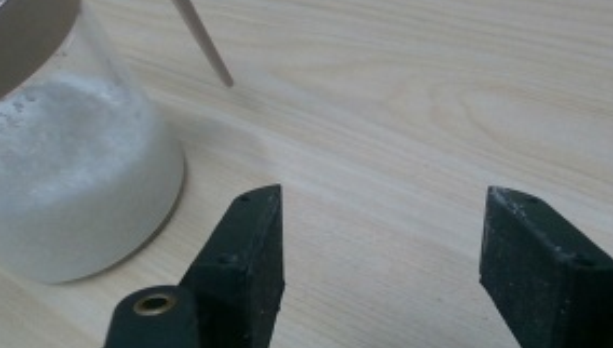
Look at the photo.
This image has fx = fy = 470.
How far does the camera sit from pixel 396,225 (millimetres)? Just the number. 163
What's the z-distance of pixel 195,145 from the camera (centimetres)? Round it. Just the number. 21
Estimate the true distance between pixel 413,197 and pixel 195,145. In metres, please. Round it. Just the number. 0.10
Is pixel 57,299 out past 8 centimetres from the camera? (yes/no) Yes
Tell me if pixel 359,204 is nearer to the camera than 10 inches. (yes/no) Yes
